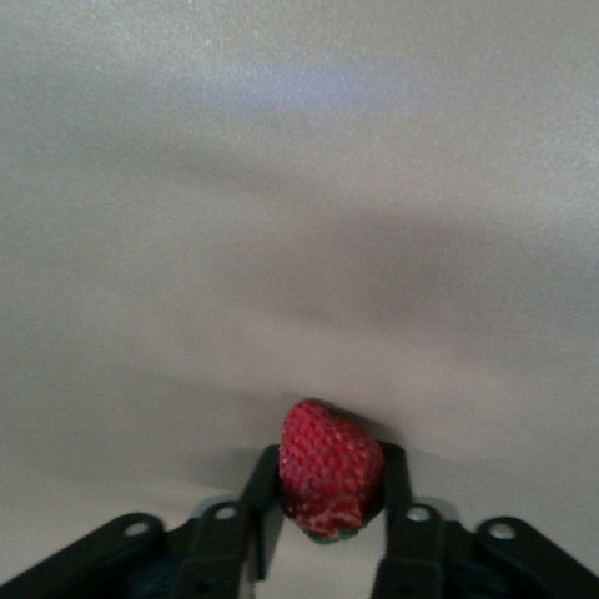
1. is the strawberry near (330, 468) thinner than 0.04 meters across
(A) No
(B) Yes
(B) Yes
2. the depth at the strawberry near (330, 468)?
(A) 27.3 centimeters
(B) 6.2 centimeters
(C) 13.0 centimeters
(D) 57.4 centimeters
(C) 13.0 centimeters
